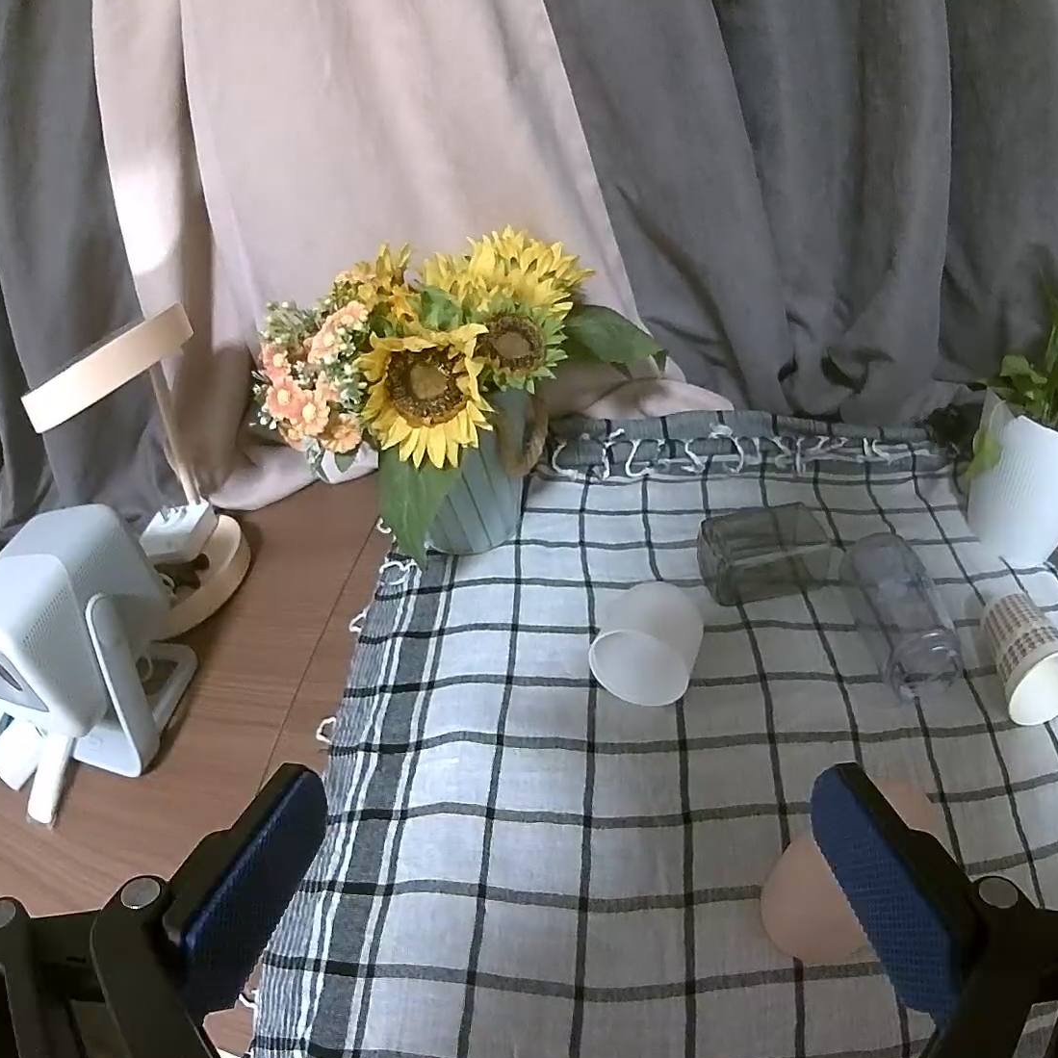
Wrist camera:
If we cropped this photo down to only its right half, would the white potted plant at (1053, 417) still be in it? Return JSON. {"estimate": "yes"}
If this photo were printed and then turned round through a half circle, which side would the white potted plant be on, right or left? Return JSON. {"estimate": "left"}
